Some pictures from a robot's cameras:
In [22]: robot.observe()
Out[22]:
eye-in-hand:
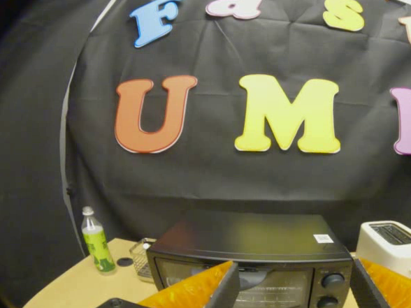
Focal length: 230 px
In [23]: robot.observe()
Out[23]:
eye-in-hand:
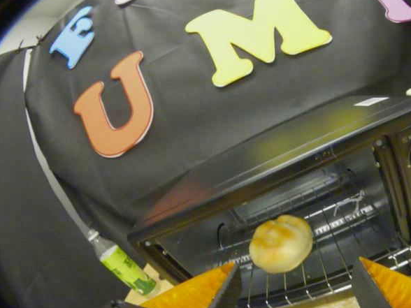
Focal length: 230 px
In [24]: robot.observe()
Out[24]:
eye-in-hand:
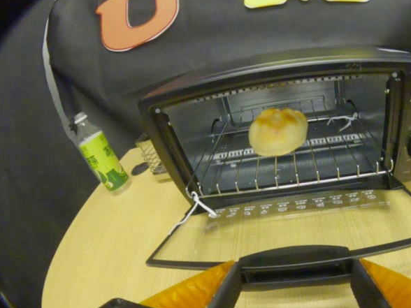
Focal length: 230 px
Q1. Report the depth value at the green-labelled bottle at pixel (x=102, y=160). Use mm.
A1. 451

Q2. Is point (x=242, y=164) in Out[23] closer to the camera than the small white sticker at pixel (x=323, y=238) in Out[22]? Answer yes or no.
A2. yes

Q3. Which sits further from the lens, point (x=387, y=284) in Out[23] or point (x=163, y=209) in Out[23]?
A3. point (x=163, y=209) in Out[23]

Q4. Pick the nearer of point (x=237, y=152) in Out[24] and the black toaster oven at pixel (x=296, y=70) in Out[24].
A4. black toaster oven at pixel (x=296, y=70) in Out[24]

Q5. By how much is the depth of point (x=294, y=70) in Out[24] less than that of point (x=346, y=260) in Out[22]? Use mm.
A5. 70

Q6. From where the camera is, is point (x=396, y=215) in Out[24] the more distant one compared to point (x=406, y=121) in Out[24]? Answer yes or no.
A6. yes

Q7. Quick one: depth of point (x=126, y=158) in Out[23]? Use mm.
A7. 679

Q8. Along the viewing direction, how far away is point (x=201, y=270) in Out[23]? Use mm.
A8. 236

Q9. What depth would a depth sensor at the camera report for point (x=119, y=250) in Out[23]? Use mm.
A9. 421

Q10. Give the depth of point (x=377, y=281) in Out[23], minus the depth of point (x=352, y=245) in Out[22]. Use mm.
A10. -522

